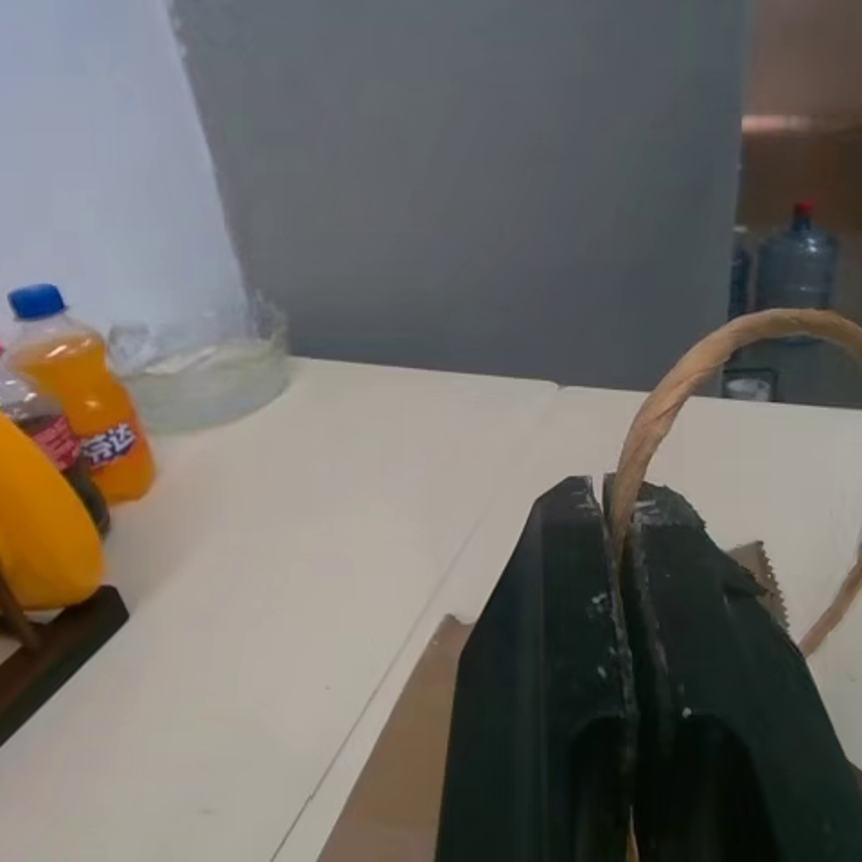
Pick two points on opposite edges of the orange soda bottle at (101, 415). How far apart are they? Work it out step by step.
Physical size: about 15.4 cm
Edge pixels: (16, 290), (150, 486)
Size in the image = sqrt((150 - 16)^2 + (486 - 290)^2) = 237 px
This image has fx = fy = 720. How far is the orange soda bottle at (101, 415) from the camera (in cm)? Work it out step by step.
Distance from the camera = focal length * physical size / size in the image = 720 * 15.4 / 237 = 46.8 cm
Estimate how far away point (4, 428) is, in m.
0.314
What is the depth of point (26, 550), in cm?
34.3
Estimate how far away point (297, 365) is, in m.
0.703
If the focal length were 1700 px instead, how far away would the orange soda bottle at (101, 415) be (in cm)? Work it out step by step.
Distance from the camera = focal length * physical size / size in the image = 1700 * 15.4 / 237 = 110.5 cm
